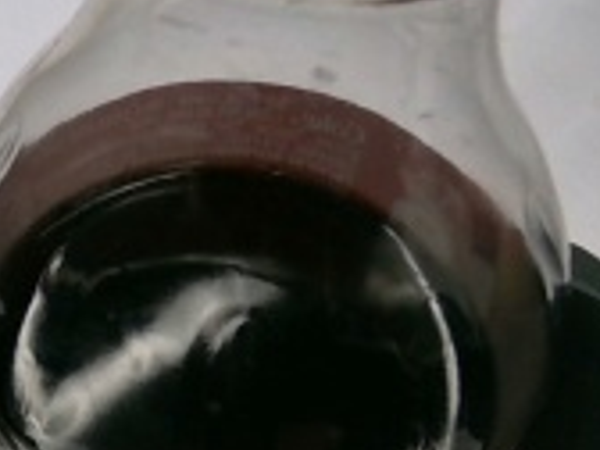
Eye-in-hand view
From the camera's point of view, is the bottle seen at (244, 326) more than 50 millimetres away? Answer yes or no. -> Yes.
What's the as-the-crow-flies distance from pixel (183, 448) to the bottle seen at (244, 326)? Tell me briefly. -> Around 12 millimetres, point to point.
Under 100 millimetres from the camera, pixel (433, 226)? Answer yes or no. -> Yes.
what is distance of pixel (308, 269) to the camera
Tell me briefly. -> 67 millimetres.
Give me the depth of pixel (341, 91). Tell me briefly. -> It's about 64 millimetres away.
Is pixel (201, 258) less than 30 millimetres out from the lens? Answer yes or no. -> No.
